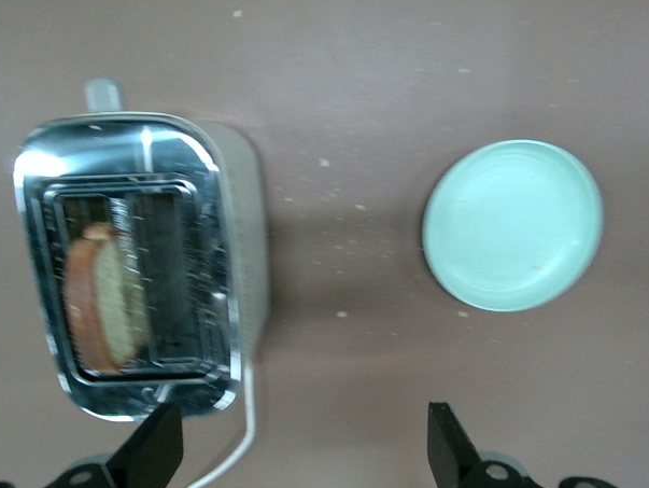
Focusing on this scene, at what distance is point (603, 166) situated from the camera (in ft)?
1.564

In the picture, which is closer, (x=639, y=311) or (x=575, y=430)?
(x=639, y=311)

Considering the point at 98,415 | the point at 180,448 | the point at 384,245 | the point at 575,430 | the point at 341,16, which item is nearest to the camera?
the point at 180,448

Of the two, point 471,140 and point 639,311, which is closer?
point 471,140

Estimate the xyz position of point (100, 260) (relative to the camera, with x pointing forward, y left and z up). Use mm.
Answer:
(295, 157, -11)

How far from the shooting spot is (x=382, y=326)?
0.522 m

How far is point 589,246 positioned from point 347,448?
0.403 meters

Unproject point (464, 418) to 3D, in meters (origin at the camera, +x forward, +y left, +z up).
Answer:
(0.552, -0.189, -0.236)

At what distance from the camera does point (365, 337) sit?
52.5 centimetres

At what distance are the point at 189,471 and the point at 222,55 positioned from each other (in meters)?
0.537

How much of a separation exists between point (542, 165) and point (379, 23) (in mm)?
238

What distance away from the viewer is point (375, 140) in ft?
1.543

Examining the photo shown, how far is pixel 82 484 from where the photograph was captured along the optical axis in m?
0.100

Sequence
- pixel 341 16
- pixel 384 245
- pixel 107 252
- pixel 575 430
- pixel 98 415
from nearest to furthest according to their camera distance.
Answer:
pixel 107 252 < pixel 98 415 < pixel 341 16 < pixel 384 245 < pixel 575 430

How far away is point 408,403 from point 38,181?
1.562 feet

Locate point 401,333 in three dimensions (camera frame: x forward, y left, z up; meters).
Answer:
(0.524, -0.098, -0.113)

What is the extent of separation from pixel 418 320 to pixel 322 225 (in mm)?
170

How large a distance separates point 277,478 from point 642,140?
630mm

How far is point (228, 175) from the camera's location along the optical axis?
32.4cm

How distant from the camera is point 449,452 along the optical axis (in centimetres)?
11.8

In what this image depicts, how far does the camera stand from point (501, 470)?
0.332 ft

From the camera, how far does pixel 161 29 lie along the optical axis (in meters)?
0.445

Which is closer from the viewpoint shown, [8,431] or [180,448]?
[180,448]
